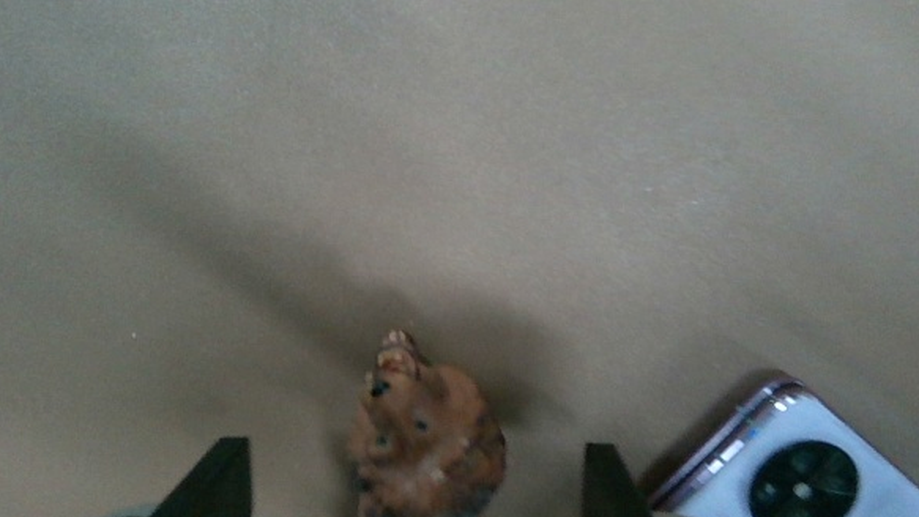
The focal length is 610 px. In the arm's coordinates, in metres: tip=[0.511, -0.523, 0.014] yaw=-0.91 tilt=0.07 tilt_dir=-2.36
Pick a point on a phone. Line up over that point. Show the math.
Phone: pixel (784, 478)
Spot straight below the gripper: (418, 488)
Error right in the image ~ 0.101 m
Error up in the image ~ -0.002 m
Image right, in the arm's axes = (cos(yaw), sin(yaw)) = (cos(-0.91), sin(-0.91)) = (0.614, -0.790)
Image up, in the arm's axes = (-sin(yaw), cos(yaw)) = (0.790, 0.614)
Move = error right * image right + error up * image up = 0.101 * (0.614, -0.790) + (-0.002) * (0.790, 0.614) = (0.060, -0.081) m
Target = tip + move = (0.511, -0.523) + (0.060, -0.081) = (0.571, -0.604) m
Length of the move = sqrt(0.060**2 + (-0.081)**2) = 0.101 m
Lined up to begin with (within 0.02 m)? 0.101 >= 0.02, so no
